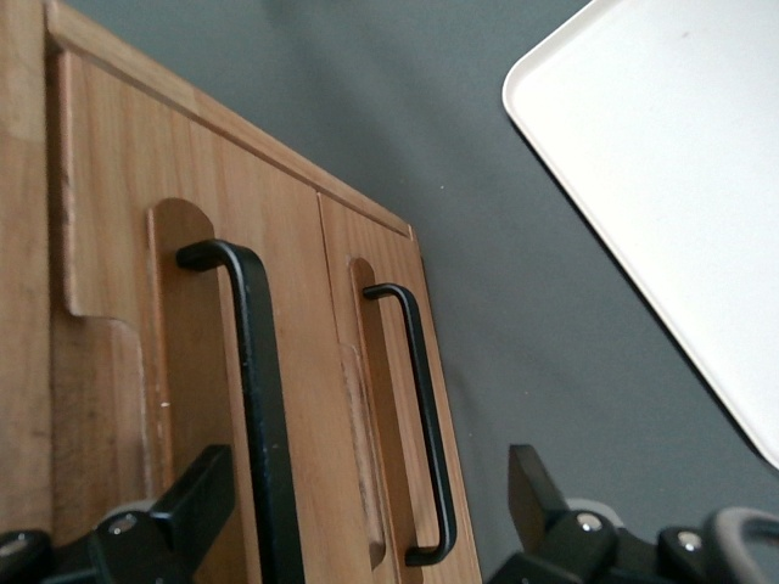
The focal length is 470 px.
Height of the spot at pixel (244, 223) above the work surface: 23.8cm.
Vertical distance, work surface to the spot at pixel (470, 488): 0.0cm.
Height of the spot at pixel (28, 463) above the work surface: 33.0cm.
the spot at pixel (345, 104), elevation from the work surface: 0.0cm.
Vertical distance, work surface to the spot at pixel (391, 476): 14.0cm.
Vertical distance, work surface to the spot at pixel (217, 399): 27.2cm.
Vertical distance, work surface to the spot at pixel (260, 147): 21.6cm.
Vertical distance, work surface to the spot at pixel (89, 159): 31.0cm.
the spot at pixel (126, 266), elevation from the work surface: 30.0cm.
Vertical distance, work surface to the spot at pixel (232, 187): 24.3cm.
